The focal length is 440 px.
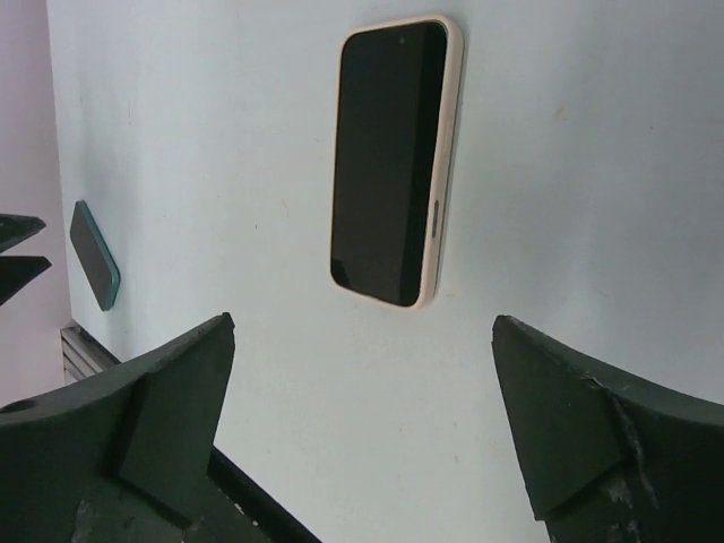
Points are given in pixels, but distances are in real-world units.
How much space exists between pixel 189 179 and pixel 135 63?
0.500 feet

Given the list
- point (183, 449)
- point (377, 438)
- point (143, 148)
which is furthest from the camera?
point (143, 148)

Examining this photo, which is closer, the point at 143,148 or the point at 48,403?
the point at 48,403

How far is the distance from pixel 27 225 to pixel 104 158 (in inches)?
5.81

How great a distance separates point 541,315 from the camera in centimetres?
20.6

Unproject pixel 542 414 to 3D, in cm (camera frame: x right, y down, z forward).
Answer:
(4.3, 3.4, 10.8)

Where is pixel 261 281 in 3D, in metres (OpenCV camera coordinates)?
(-0.083, 0.005, 0.349)

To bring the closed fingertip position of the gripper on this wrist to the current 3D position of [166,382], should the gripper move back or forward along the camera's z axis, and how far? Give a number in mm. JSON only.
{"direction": "back", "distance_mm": 51}

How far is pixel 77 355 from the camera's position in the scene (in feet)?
2.30

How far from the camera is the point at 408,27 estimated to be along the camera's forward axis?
22.0 centimetres

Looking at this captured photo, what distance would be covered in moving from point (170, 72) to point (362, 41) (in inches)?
9.69

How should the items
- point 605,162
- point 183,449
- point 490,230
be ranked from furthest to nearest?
point 490,230, point 605,162, point 183,449

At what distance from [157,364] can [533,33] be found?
0.20 meters

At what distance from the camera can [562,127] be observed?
0.19 meters

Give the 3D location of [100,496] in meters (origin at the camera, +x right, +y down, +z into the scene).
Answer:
(-0.046, 0.038, 0.075)

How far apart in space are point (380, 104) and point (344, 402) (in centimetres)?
19.3

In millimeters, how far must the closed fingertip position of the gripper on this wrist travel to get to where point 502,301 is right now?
96

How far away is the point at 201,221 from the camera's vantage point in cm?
39.6

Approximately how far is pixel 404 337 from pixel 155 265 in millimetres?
330

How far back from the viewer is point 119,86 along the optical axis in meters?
0.47

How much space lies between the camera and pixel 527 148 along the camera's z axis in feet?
0.66

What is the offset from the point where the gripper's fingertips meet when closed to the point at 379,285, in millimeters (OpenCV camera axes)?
(8, -10, 106)

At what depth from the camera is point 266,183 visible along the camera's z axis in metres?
0.33

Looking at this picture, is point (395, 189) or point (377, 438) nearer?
point (395, 189)

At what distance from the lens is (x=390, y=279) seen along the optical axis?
0.819 feet

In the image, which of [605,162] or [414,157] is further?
[414,157]

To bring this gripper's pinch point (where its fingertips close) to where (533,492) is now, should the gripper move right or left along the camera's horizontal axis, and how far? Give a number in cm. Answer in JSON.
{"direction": "right", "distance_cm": 4.5}
